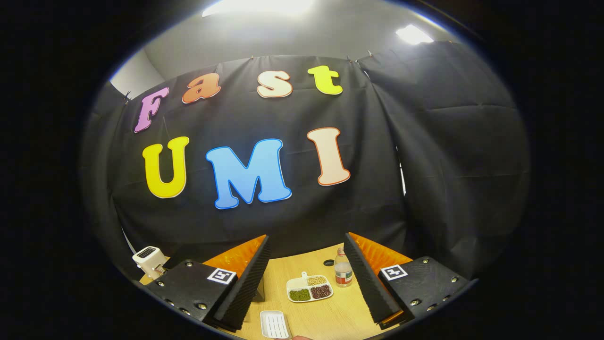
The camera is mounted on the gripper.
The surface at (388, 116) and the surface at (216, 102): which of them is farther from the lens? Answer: the surface at (388, 116)
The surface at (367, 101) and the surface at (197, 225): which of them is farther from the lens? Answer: the surface at (367, 101)
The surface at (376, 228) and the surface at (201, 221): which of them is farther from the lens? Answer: the surface at (376, 228)
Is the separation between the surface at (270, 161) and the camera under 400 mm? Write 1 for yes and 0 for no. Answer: 0
